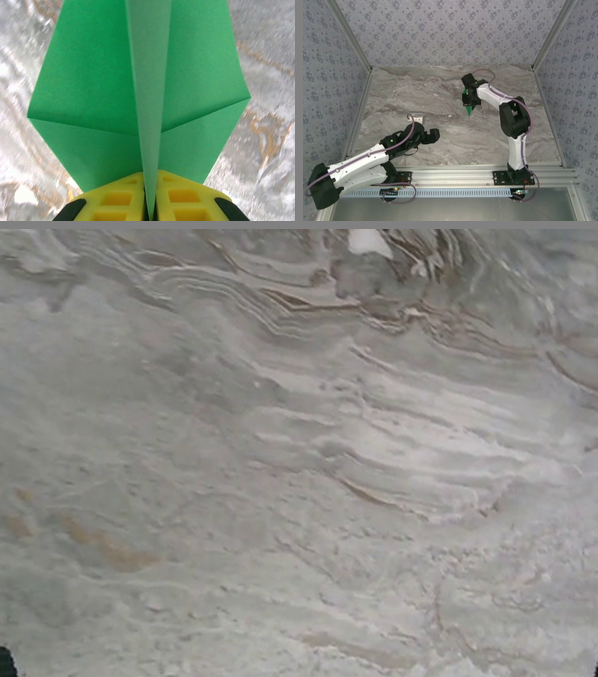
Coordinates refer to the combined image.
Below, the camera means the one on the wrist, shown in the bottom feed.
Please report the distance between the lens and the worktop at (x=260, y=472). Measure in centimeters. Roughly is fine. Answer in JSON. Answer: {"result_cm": 22}
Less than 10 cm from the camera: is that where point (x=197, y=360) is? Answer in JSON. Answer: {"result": false}
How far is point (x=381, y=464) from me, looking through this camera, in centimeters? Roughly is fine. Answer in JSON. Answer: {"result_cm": 24}
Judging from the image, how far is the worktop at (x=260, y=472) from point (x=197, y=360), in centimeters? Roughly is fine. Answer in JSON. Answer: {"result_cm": 5}
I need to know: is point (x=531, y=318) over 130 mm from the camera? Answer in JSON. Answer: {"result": true}
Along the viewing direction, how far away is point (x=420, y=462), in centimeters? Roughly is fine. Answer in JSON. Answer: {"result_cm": 25}
